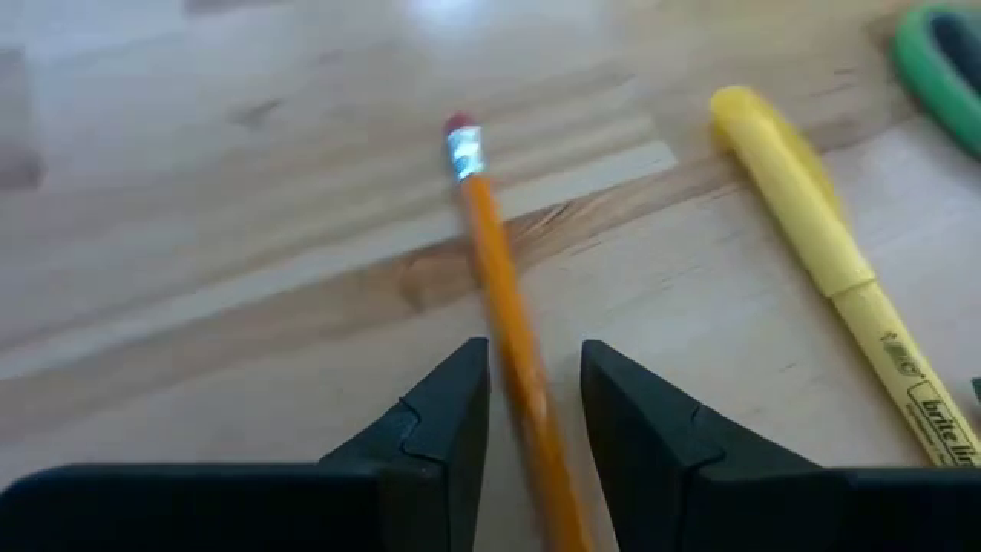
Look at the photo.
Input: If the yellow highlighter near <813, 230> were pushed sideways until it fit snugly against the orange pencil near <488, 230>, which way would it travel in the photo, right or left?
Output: left
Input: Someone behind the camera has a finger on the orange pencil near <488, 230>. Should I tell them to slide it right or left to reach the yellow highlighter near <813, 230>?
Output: right
